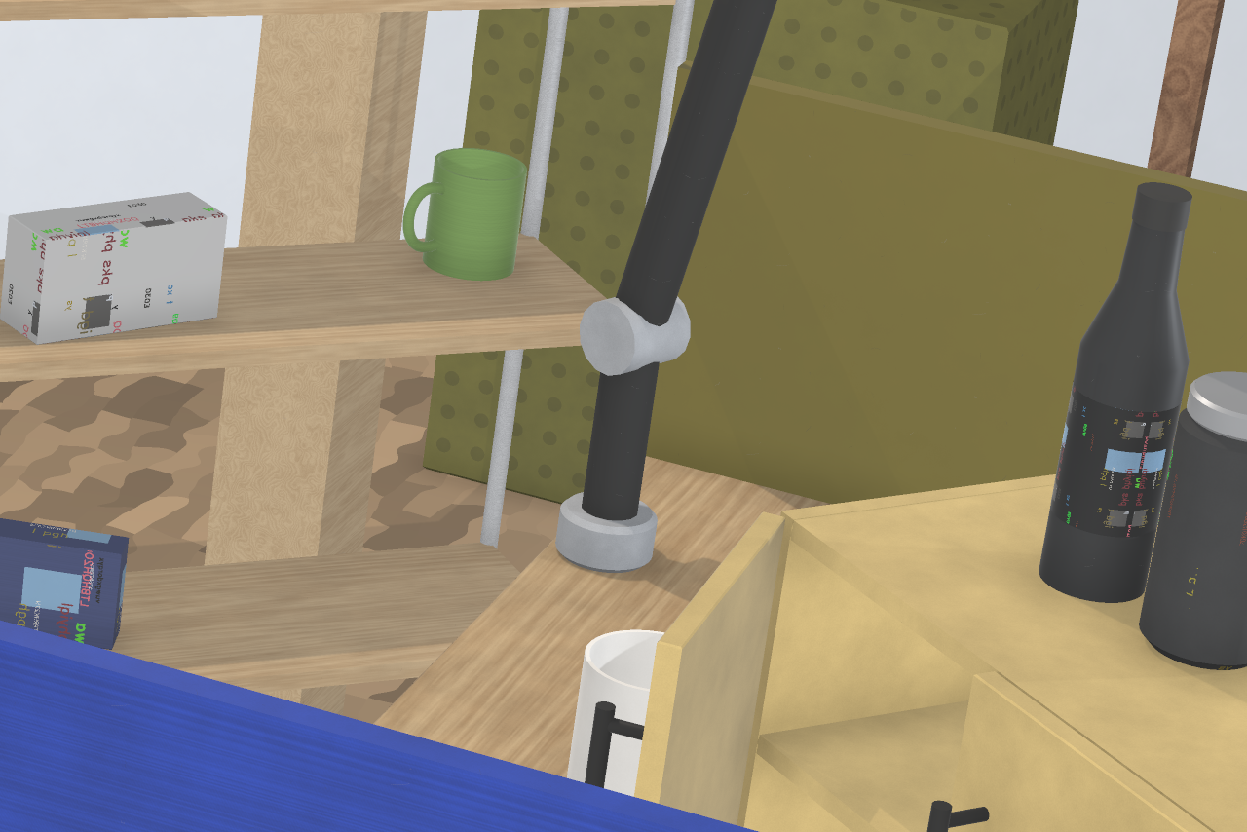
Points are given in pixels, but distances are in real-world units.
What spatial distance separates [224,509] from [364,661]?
1.495 ft

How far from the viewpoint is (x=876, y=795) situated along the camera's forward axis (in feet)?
8.425

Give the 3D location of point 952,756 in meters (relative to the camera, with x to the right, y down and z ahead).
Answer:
(0.189, 0.196, 2.626)

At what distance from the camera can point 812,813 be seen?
8.751 feet

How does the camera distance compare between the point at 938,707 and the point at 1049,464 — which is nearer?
the point at 938,707

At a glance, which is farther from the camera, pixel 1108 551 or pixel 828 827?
pixel 828 827

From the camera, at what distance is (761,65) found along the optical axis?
4.923m

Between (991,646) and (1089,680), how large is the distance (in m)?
0.058

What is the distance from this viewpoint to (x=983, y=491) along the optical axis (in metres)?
2.642

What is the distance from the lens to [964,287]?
3234 millimetres

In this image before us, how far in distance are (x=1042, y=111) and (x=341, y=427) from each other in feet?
3.630

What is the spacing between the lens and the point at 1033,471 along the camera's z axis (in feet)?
10.705

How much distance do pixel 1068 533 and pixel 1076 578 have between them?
0.026 meters

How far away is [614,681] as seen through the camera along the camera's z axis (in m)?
2.748

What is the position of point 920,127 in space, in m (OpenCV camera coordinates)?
(0.208, -0.203, 3.206)

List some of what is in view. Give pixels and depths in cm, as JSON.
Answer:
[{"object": "bottle", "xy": [1122, 415], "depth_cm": 247.7}]

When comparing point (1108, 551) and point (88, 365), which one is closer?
point (1108, 551)

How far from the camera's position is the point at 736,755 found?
2599 mm
